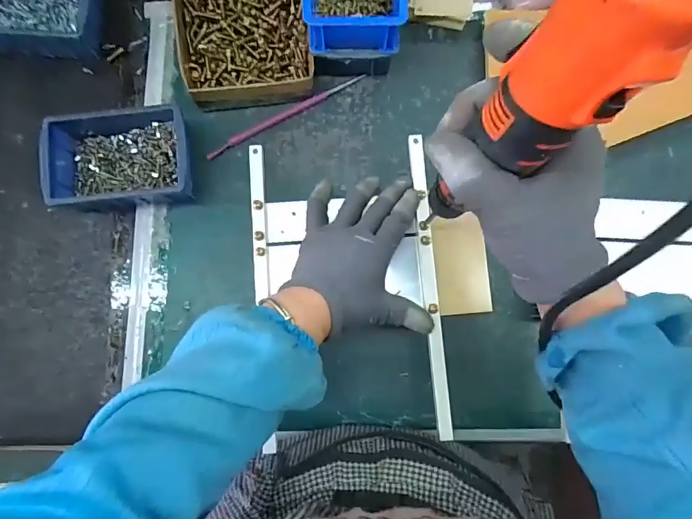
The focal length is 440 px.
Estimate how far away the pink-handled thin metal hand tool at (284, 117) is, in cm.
49.8
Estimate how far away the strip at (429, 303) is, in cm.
41.4
